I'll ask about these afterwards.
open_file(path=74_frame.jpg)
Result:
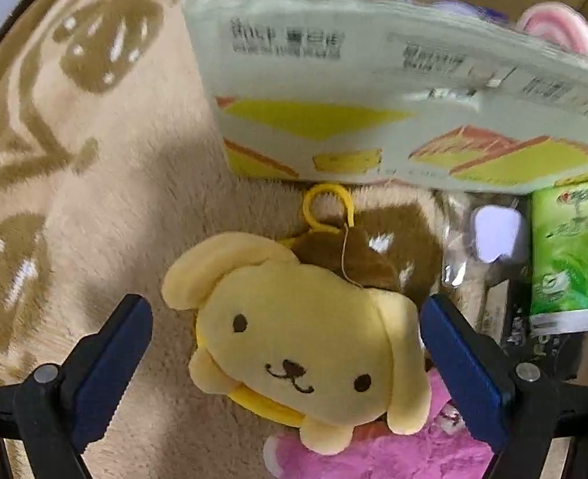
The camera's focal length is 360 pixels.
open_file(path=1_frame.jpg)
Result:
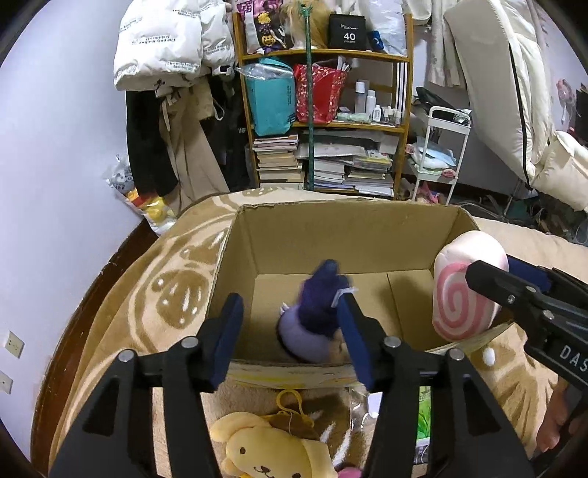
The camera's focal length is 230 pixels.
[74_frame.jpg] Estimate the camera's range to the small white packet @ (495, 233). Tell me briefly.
It's 0.161 m away.
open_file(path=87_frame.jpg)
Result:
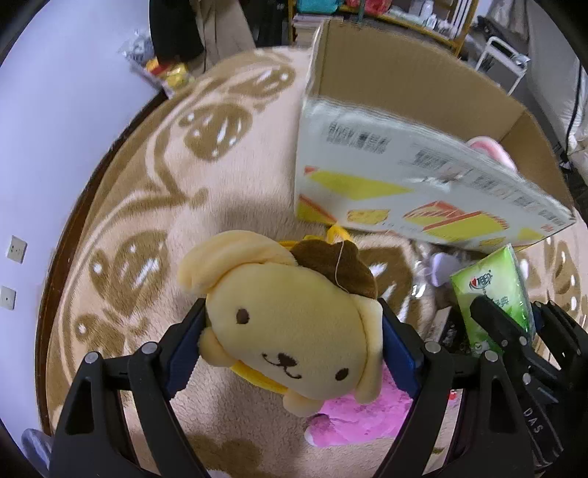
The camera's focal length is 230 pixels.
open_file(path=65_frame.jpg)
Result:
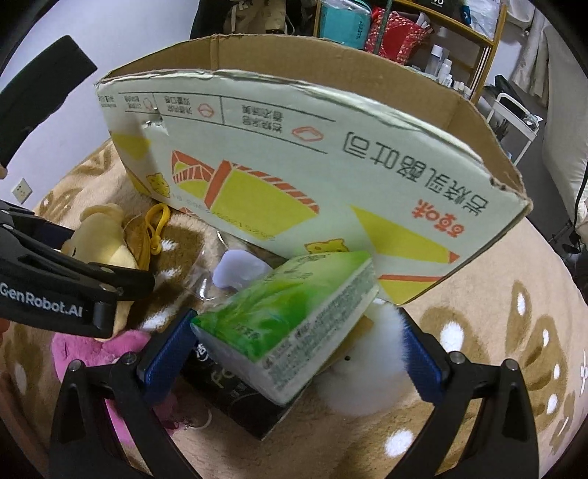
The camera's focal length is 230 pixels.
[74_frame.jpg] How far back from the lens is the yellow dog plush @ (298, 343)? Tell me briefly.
About 0.118 m.
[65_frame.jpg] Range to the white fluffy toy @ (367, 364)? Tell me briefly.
Roughly 0.088 m.
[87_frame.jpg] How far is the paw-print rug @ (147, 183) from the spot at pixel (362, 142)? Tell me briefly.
roughly 0.225 m
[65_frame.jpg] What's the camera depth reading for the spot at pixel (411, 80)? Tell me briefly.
About 0.131 m.
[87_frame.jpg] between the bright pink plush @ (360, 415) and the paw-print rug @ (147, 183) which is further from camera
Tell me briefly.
Farther: the paw-print rug
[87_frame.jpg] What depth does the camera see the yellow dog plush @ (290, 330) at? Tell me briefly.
0.080 m.
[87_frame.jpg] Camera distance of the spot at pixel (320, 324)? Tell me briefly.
Depth: 0.082 m.
